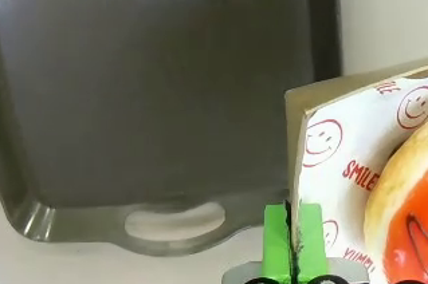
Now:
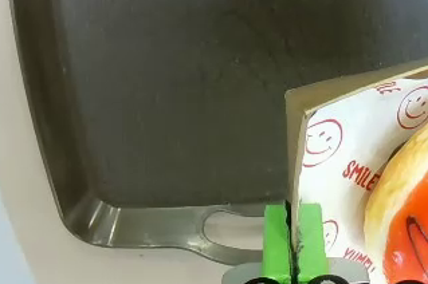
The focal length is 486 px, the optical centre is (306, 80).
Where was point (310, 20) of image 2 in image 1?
[197, 44]
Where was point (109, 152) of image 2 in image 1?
[44, 160]
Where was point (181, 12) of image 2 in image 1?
[92, 42]
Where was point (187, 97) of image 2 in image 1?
[102, 112]
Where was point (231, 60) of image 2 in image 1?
[135, 81]
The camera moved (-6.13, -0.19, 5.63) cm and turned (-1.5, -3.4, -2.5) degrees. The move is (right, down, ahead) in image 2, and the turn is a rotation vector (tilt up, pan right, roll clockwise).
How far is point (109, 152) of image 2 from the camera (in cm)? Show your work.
Match in image 1: (44, 160)
Lens distortion: too large to triangulate
Depth: about 32.0 cm
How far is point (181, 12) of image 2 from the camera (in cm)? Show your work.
Match in image 1: (92, 42)
Lens distortion: too large to triangulate
Depth: about 29.4 cm
